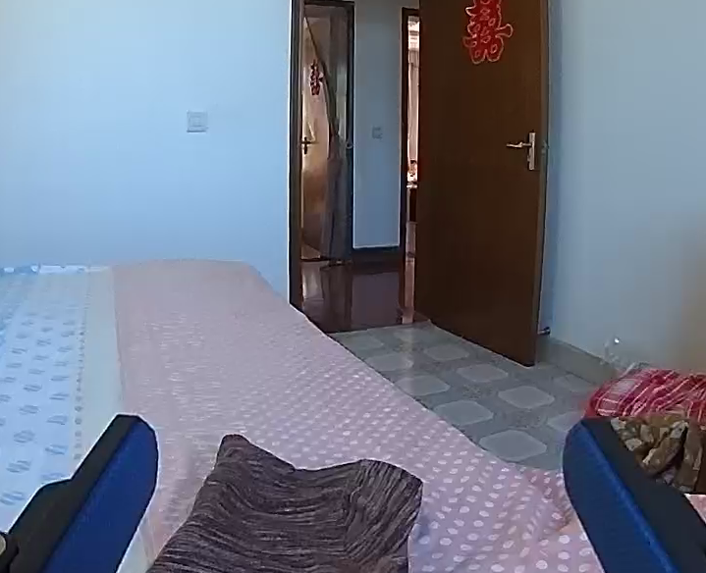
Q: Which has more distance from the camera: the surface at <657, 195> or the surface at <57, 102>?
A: surface at <57, 102>
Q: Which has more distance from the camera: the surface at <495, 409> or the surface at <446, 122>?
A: surface at <446, 122>
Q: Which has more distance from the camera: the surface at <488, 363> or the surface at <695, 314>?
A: surface at <488, 363>
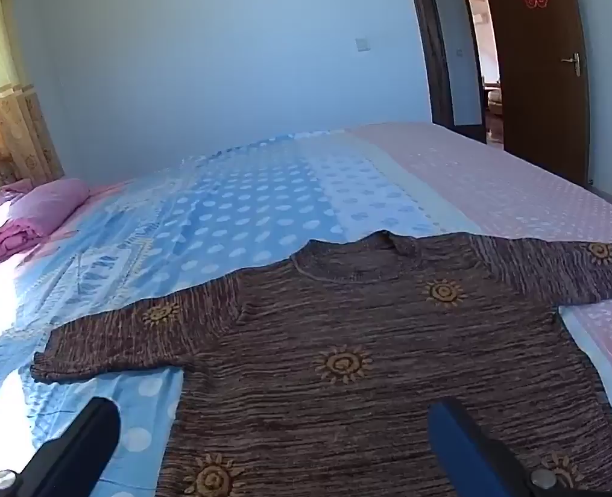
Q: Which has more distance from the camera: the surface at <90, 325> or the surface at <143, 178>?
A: surface at <143, 178>
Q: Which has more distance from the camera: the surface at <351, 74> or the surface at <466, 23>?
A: surface at <466, 23>
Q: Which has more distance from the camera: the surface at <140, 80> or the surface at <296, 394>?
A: surface at <140, 80>
